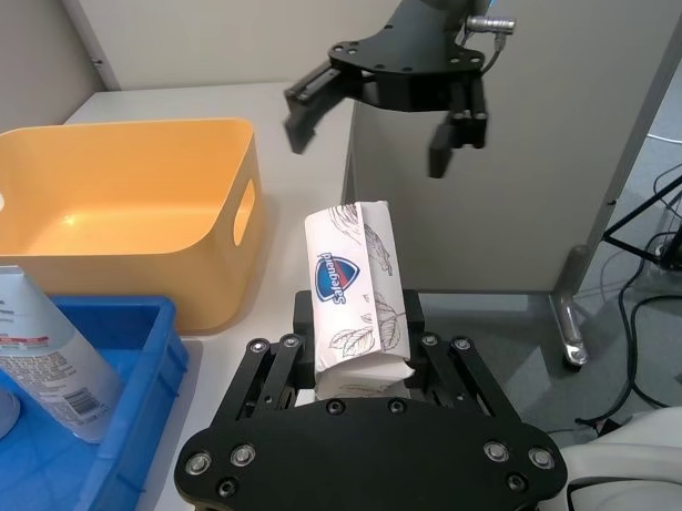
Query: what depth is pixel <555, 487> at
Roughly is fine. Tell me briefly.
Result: Estimated at 10 cm.
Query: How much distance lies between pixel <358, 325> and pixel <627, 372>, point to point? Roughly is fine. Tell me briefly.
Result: That's roughly 143 cm.
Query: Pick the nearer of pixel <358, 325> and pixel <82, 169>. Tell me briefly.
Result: Closer: pixel <358, 325>
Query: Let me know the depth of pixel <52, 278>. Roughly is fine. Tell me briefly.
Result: Approximately 36 cm.
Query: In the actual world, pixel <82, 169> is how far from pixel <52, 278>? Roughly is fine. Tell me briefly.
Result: Roughly 17 cm in a straight line.
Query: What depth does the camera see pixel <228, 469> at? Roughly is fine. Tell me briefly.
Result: The depth is 10 cm.
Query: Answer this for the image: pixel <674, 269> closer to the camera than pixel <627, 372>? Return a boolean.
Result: False
